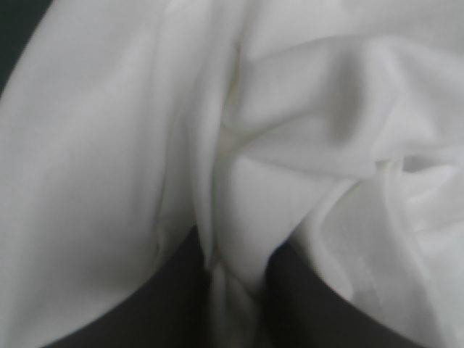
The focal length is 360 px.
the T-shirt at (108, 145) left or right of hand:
Left
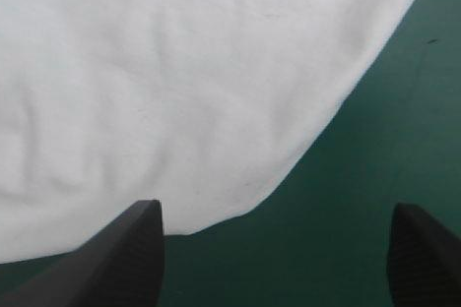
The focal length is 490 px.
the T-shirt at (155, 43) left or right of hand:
Left
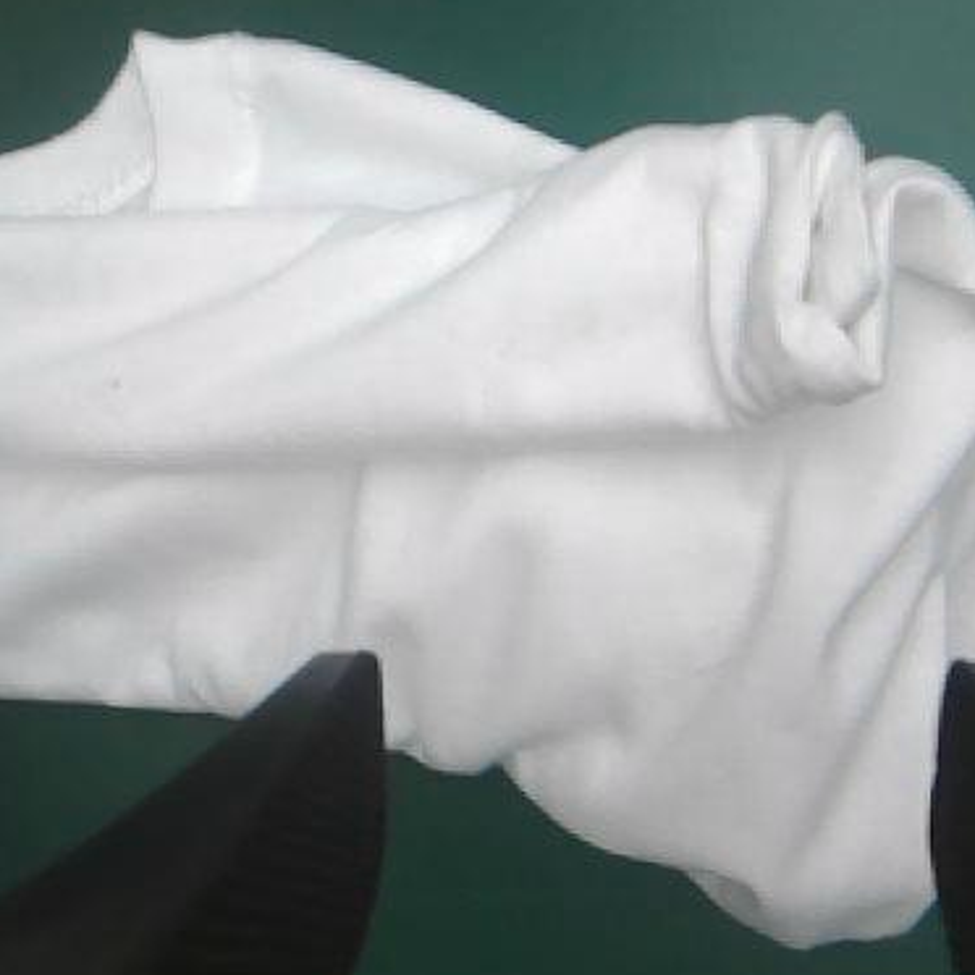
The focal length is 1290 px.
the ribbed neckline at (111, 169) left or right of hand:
Left
